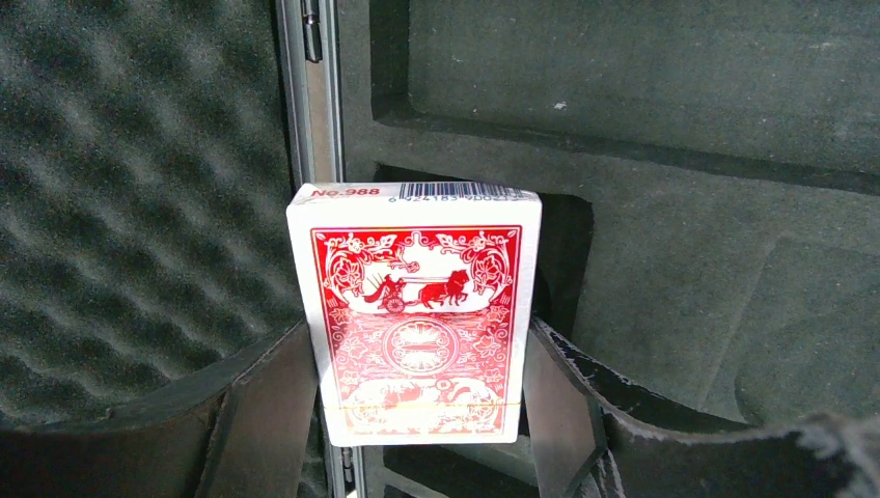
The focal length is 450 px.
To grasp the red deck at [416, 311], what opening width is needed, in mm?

The red deck at [416, 311]: about 62 millimeters.

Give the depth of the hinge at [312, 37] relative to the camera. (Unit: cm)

Around 12.6 centimeters.

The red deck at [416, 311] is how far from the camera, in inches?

Roughly 4.9 inches from the viewpoint.

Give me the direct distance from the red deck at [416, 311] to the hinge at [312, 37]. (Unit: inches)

roughly 3.2 inches

